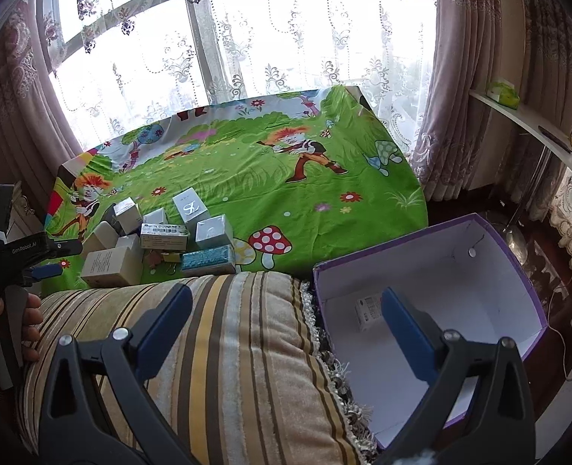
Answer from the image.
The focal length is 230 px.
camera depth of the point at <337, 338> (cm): 31
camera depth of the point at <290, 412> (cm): 11
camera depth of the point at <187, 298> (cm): 10
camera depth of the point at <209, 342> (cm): 15
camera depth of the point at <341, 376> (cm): 16
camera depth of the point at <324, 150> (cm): 48
